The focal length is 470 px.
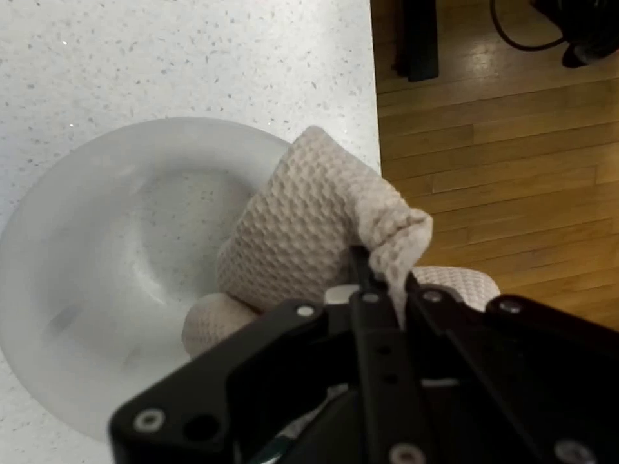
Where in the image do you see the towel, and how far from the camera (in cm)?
(299, 225), 18.1 cm

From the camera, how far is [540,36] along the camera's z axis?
1131 millimetres

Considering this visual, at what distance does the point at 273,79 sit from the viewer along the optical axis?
291 millimetres

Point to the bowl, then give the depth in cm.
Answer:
(25, 270), 24.9 cm

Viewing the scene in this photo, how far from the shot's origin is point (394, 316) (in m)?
0.122

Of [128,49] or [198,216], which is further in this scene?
[198,216]

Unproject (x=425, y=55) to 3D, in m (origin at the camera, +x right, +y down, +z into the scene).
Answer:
(0.258, -0.396, 1.074)

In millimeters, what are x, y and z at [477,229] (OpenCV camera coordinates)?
(446, -6, 1283)

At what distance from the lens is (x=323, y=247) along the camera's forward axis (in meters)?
0.178

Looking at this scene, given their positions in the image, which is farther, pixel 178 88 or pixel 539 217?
pixel 539 217

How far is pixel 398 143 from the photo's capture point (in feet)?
3.827

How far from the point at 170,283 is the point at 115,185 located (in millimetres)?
88

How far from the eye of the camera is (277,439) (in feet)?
0.371

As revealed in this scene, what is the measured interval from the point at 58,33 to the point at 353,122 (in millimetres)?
181

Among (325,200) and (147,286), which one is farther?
(147,286)

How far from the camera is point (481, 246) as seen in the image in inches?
51.23

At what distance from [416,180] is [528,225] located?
0.350 metres

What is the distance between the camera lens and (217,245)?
32.0cm

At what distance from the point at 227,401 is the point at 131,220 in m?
0.237
